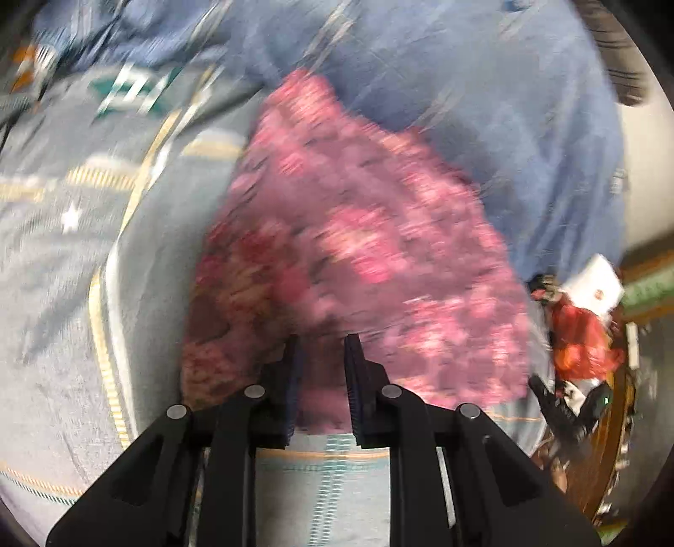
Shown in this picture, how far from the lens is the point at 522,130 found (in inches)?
10.52

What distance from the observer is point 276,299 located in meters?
0.138

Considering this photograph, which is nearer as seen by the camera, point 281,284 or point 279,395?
point 279,395

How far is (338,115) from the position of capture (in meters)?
0.224

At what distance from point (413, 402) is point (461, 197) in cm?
29.7

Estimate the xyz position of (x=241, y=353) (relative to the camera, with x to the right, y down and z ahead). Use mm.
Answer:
(-42, 38, 121)

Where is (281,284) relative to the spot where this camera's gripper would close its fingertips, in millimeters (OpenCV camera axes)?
(-24, -31, 11)

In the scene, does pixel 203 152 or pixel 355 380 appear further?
pixel 203 152

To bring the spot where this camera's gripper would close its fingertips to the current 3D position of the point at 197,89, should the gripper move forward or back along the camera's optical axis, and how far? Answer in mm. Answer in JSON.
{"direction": "forward", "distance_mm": 43}

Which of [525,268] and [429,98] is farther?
[525,268]

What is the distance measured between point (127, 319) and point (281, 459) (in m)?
0.116

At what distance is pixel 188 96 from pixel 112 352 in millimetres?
214

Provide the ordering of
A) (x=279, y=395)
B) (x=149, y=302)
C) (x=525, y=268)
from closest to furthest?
(x=279, y=395), (x=149, y=302), (x=525, y=268)

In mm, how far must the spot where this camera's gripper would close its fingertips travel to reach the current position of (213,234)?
91

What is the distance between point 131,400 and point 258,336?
0.082 meters

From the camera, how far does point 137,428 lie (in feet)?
0.304

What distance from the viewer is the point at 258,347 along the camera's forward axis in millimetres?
125

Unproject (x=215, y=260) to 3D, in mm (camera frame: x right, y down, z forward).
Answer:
(-63, -10, 139)

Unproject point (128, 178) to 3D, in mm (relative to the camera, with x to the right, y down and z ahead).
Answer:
(-131, -65, 126)

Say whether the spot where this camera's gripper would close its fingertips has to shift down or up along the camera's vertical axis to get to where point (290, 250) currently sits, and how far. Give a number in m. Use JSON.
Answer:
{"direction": "up", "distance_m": 0.050}

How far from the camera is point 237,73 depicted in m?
0.204

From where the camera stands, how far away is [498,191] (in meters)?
0.356

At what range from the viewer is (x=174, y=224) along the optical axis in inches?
5.28

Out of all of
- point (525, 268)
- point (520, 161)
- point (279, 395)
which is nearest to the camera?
point (279, 395)

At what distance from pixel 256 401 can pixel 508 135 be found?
1.456 ft

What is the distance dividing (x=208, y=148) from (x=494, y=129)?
373mm

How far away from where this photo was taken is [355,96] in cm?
26.0
